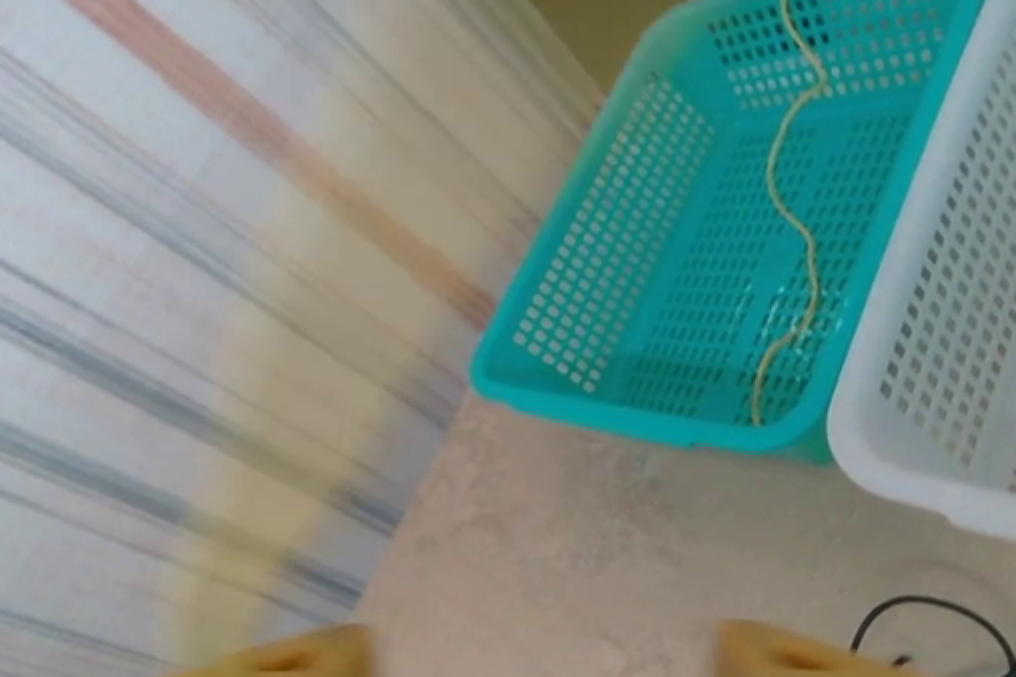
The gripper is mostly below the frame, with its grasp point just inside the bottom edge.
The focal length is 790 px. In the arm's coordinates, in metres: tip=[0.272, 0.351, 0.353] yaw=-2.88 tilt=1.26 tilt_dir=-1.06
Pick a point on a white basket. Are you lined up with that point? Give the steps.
White basket: pixel (1008, 399)
Spot straight below the gripper: below the picture
Error right in the picture ~ 0.049 m
Error up in the picture ~ 0.216 m
Picture right, in the arm's axes = (cos(yaw), sin(yaw)) = (cos(-2.88), sin(-2.88)) = (-0.966, -0.259)
Picture up, in the arm's axes = (-sin(yaw), cos(yaw)) = (0.259, -0.966)
Move = error right * picture right + error up * picture up = 0.049 * (-0.966, -0.259) + 0.216 * (0.259, -0.966) = (0.009, -0.221) m
New position = tip + move = (0.272, 0.351) + (0.009, -0.221) = (0.281, 0.130) m
Length of the move = sqrt(0.009**2 + (-0.221)**2) = 0.221 m
Lined up (within 0.02 m)? 0.221 >= 0.02, so no
